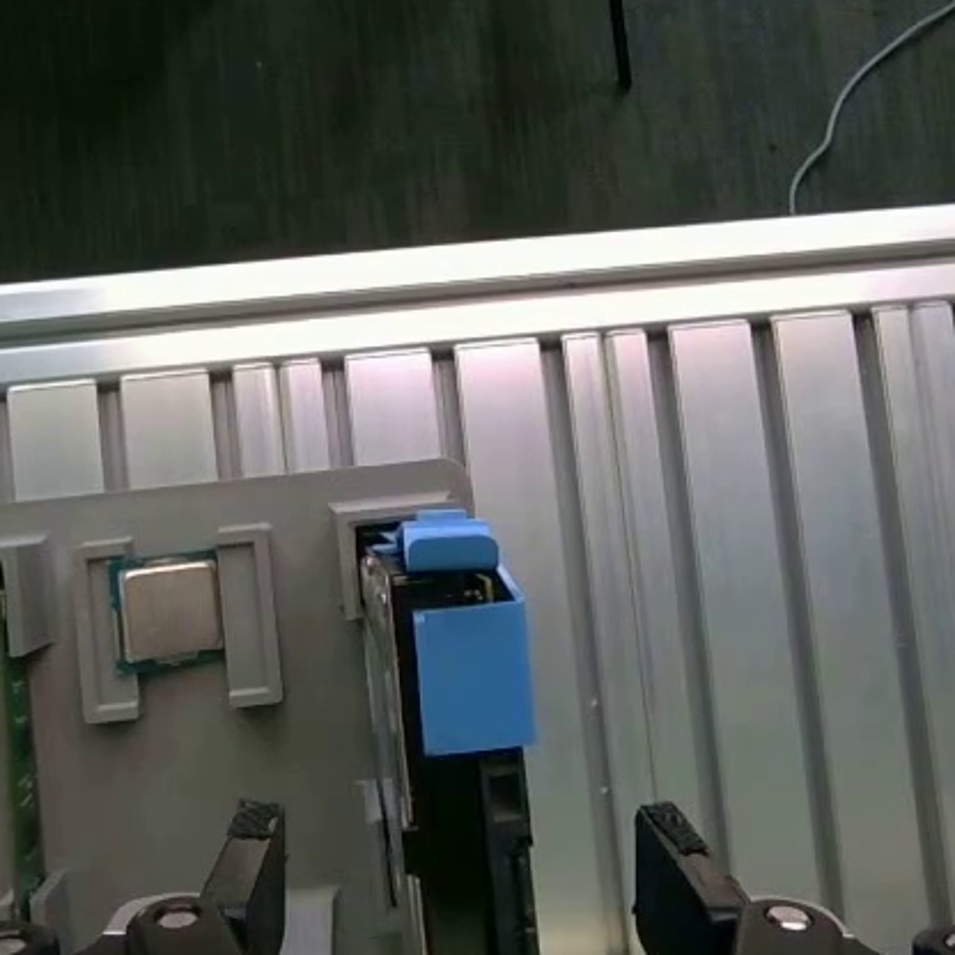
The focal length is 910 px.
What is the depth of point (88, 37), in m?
1.144
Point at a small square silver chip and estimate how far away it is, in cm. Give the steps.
Position in the image: (168, 618)
Endpoints: (165, 563), (172, 662)
Size in pixels = √((172 - 165)² + (662 - 563)²) = 99 px
Real size ≈ 3.2 cm
Distance = focal length × real size / size in pixels = 910 × 3.2 / 99 = 29.4 cm
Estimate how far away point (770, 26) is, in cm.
121.5
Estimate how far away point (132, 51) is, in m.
1.146
